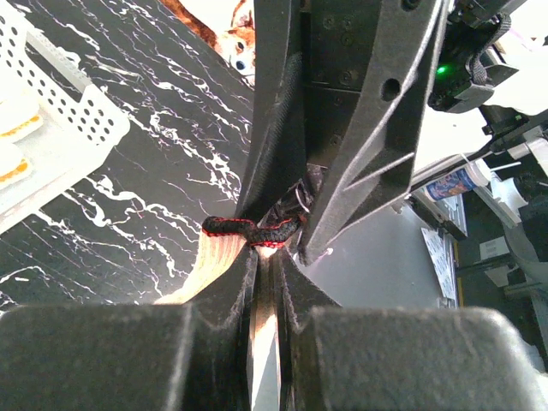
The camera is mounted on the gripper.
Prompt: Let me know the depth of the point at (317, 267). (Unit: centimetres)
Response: About 58.2 cm.

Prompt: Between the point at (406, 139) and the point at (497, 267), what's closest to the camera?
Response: The point at (406, 139), by the look of it.

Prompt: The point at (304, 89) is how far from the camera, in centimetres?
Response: Approximately 17.6 cm.

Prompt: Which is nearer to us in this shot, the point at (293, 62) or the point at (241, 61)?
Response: Pretty sure it's the point at (293, 62).

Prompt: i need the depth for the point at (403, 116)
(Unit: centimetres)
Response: Looks like 15.5 cm.

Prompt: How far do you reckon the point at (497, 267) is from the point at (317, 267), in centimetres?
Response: Roughly 160.0 cm in a straight line.

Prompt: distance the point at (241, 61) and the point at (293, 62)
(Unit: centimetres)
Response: It comes to 64.5 cm.

